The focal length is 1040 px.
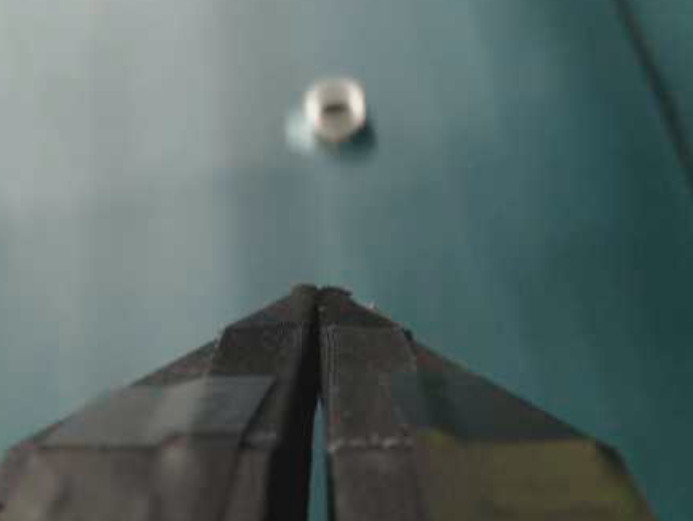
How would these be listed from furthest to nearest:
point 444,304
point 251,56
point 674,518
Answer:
point 251,56
point 444,304
point 674,518

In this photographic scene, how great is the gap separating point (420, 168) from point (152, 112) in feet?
0.41

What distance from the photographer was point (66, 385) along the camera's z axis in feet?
1.30

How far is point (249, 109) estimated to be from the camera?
0.46m

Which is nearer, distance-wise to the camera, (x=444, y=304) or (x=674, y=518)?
(x=674, y=518)

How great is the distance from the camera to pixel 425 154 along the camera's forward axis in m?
0.43

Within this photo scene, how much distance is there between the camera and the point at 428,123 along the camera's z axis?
0.44 metres

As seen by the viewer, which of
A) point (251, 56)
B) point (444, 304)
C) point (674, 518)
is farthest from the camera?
point (251, 56)

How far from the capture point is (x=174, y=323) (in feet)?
1.33

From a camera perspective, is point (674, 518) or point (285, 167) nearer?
point (674, 518)

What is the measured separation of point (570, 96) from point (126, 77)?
0.20 m

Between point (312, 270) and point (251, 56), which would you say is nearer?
point (312, 270)

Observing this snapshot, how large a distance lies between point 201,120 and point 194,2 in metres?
0.07

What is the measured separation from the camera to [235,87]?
0.47 m

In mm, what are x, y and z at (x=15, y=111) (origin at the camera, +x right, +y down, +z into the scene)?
(-151, -68, 472)

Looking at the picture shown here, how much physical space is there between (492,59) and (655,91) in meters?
0.07

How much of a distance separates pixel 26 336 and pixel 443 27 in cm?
22.4

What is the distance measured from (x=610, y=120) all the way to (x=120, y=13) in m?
0.23

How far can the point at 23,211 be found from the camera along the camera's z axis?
0.44m

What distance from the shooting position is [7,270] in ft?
1.40

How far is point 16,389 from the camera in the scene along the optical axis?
0.40 metres

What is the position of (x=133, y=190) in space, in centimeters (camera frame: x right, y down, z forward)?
(-9.0, -2.9, 44.0)

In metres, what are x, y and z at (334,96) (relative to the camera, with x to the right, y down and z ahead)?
(-0.005, -0.071, 0.454)
